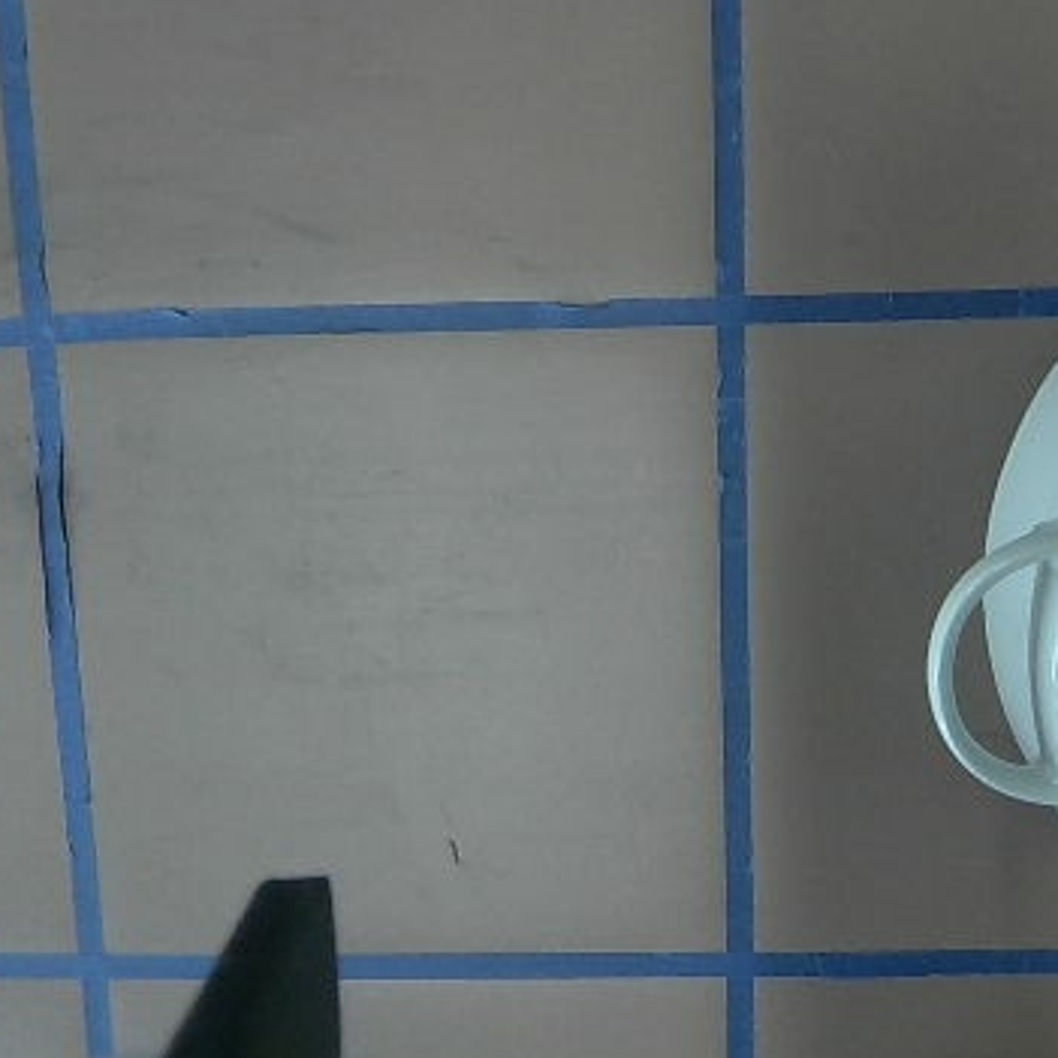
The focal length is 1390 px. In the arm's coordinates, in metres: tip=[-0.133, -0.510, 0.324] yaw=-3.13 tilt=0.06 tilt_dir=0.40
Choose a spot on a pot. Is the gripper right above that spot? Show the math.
Pot: at (1053, 459)
Going straight down, the gripper lands at: (725, 450)
Offset right in the picture ≈ 0.093 m
Offset up in the picture ≈ 0.011 m
Picture right, in the arm's axes = (cos(yaw), sin(yaw)) = (cos(-3.13), sin(-3.13)) = (-1.000, -0.012)
Picture up, in the arm's axes = (-sin(yaw), cos(yaw)) = (0.012, -1.000)
Move = offset right × picture right + offset up × picture up = 0.093 × (-1.000, -0.012) + 0.011 × (0.012, -1.000) = (-0.093, -0.012) m
New position = tip + move = (-0.133, -0.510) + (-0.093, -0.012) = (-0.226, -0.522) m
Length of the move = √((-0.093)² + (-0.012)²) = 0.094 m
Lined up (within 0.02 m)? 0.094 ≥ 0.02, so no
